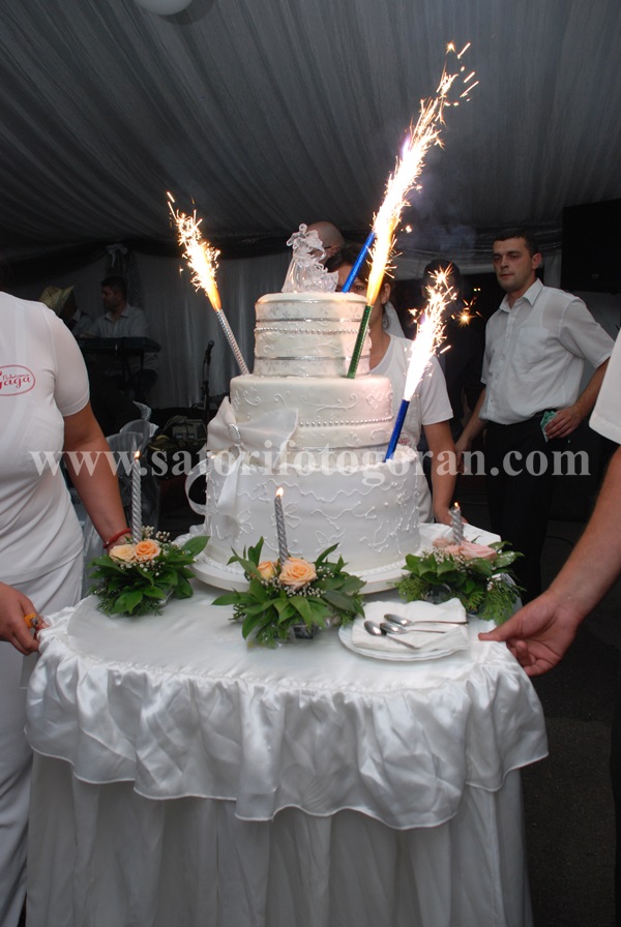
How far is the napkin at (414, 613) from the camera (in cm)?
150.1
